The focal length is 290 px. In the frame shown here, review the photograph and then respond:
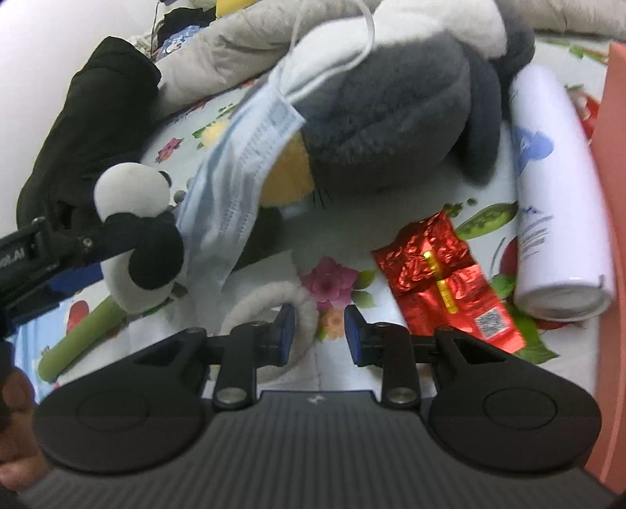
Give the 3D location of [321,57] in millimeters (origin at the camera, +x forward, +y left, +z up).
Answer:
(126, -2, 93)

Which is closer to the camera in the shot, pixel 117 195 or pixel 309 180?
pixel 309 180

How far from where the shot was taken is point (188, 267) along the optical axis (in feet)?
0.607

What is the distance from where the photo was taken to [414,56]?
130mm

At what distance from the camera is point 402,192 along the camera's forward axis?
21.0 centimetres

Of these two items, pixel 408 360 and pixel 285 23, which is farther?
pixel 285 23

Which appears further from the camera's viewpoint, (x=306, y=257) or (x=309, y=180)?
(x=306, y=257)

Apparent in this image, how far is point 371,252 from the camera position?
7.38 inches

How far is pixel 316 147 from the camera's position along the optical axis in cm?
12.5

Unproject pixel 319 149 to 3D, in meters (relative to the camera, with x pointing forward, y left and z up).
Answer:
(0.126, 0.000, 0.041)

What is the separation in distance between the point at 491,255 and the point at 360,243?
91 mm

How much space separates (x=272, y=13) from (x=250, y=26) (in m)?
0.040

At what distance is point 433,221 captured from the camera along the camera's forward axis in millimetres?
169

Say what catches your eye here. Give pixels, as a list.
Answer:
- white fuzzy ring (270, 309)

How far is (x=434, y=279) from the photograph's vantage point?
0.504ft

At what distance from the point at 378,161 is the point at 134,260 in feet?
0.497

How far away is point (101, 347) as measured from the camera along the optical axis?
25.0 cm

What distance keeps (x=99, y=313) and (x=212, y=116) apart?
0.322m
